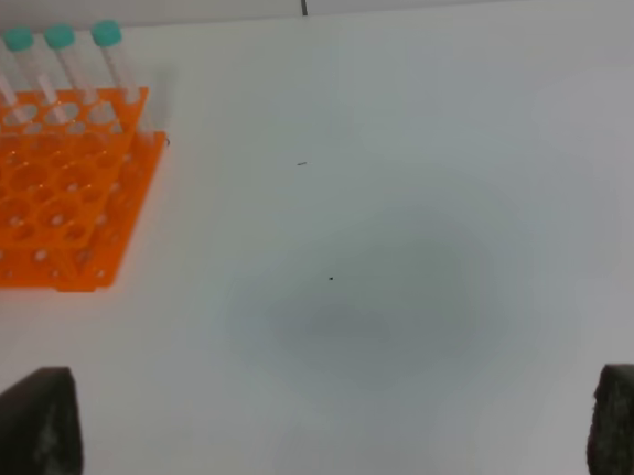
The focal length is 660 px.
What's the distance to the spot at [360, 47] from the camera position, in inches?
25.9 in
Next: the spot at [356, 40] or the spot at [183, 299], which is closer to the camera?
the spot at [183, 299]
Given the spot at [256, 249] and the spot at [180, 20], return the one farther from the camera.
the spot at [180, 20]
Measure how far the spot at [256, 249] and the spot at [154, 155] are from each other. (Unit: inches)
5.4 in
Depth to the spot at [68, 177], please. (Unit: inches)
19.5 in
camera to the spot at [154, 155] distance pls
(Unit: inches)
22.2 in
